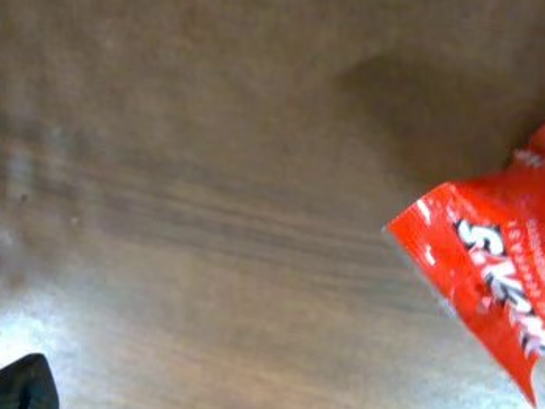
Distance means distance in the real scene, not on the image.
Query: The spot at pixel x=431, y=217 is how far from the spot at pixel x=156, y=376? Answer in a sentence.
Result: They're about 7.1 inches apart.
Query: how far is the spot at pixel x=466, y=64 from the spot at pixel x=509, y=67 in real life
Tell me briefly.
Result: 0.7 inches or so.
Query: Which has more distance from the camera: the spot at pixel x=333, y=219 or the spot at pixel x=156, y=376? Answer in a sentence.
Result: The spot at pixel x=156, y=376 is further away.
